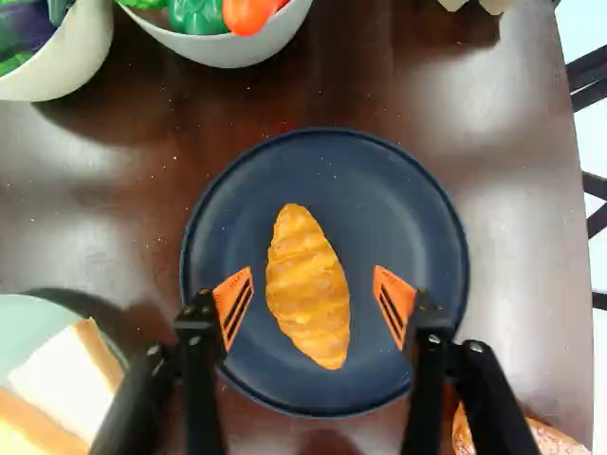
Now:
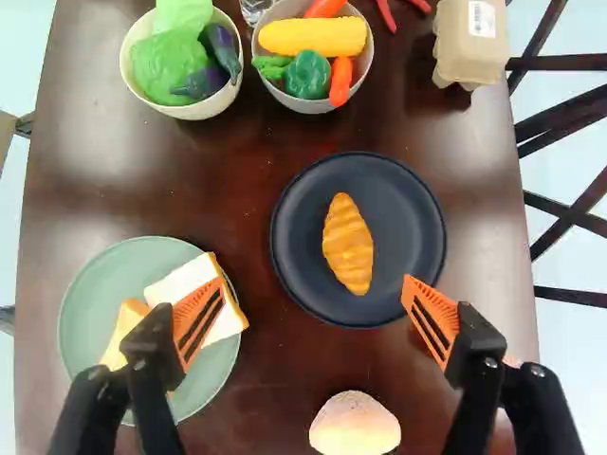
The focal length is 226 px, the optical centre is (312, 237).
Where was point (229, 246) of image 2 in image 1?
[127, 299]
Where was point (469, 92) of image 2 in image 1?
[495, 16]
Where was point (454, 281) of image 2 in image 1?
[482, 325]
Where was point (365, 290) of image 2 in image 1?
[341, 361]
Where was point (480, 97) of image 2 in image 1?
[513, 22]
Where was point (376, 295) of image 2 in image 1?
[359, 359]
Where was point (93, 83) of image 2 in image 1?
out of view
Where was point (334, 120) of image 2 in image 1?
[277, 78]
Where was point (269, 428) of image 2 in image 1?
out of view
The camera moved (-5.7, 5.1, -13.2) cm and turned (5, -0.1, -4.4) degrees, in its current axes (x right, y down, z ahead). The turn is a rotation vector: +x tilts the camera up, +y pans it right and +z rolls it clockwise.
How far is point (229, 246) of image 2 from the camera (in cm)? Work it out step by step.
Match in image 1: (127, 299)
Lens distortion: small
Corrected for the turn = (127, 299) rotated by (-5, 0.1, 4.4) degrees = (118, 306)
Disparity in x = 118 − 229 = -111 px
Pixels from centre = 118 − 312 = -194 px
Depth = (focal length × move right − pixels from centre × move ahead) / disparity = (226 × (-5.7) − (-194) × (-13.2)) / (-111) = (-1288.2 − 2560.8) / (-111) = -3849 / (-111) = 34.7 cm
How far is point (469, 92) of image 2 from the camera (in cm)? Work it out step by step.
Match in image 1: (495, 16)
Lens distortion: too large to triangulate
Estimated depth ≈ 37.0 cm
